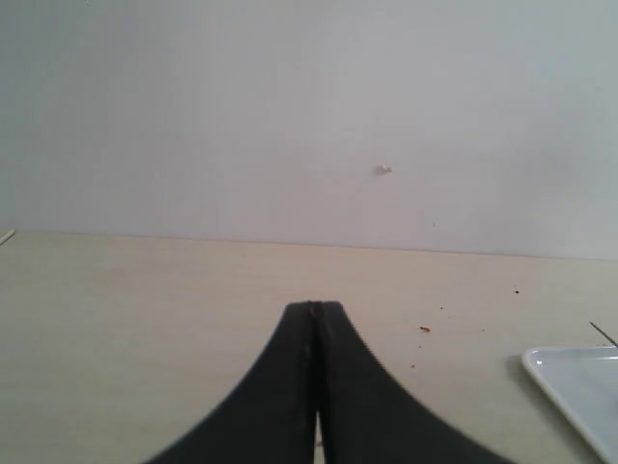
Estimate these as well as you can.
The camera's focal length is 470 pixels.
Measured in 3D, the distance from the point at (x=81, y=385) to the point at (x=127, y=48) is 382 mm.
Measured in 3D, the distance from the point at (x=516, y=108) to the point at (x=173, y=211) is 487 mm.
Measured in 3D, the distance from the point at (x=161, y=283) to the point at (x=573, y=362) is 459 mm.
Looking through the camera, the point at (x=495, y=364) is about 479 mm away.
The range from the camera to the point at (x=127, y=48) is 577 mm.
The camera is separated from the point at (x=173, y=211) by 671 mm.
